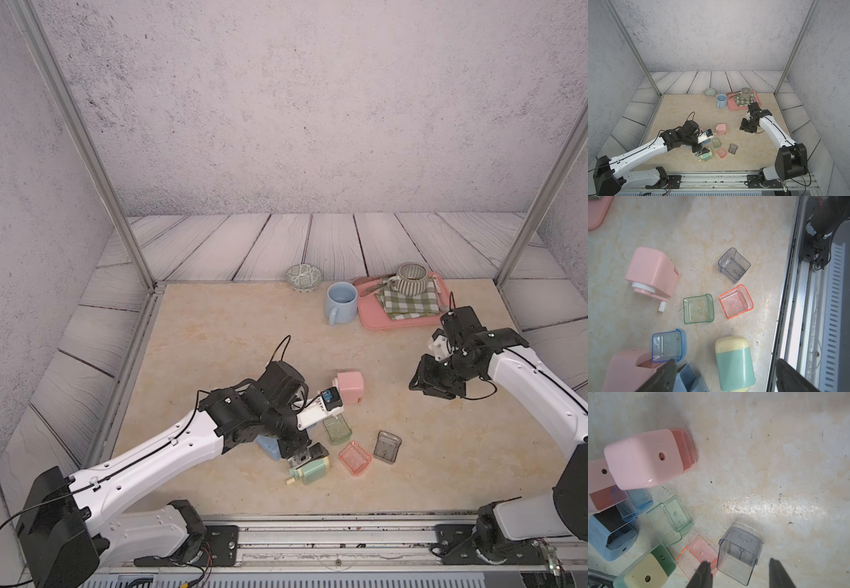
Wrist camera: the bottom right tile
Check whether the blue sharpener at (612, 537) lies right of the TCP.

No

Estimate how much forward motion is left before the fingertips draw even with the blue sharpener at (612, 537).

15.8 cm

